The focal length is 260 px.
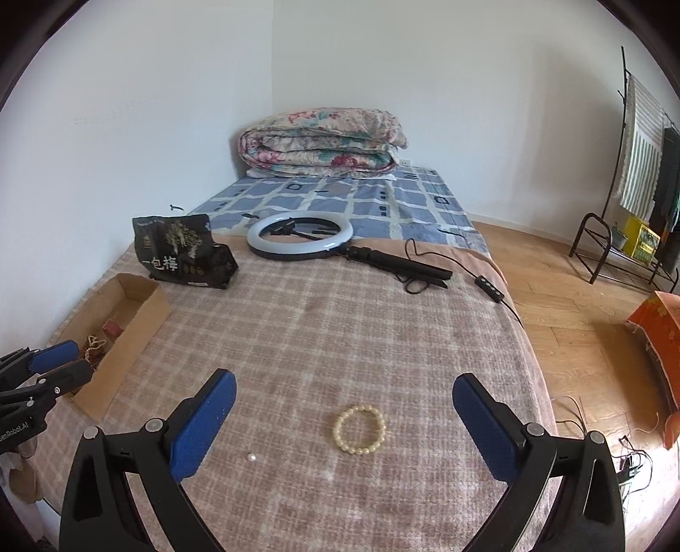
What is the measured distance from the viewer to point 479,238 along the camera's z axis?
26.22 inches

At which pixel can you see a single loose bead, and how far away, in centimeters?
(252, 456), 23.0 centimeters

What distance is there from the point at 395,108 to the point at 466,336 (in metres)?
1.420

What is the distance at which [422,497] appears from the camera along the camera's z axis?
19.9 cm

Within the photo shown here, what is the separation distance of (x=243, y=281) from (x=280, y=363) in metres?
0.208

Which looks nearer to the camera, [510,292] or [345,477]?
[345,477]

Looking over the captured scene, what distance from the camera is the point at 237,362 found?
0.332 metres

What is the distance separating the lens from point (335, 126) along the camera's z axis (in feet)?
3.017

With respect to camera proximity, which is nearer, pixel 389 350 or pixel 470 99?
pixel 389 350

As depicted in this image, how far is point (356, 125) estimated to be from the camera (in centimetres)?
90.8

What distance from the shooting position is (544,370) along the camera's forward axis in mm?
673

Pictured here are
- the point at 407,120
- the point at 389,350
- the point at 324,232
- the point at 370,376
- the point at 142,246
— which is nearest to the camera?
the point at 370,376

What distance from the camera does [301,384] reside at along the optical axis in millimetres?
310

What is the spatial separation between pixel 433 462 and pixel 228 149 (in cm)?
130.8

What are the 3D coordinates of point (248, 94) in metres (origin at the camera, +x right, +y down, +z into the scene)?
(-0.483, -1.038, 0.992)

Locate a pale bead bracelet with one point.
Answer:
[361,429]

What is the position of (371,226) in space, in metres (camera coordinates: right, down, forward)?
(0.082, -0.188, 0.700)

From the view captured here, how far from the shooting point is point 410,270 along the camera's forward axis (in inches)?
18.92

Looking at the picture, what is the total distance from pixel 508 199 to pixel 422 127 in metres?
0.750
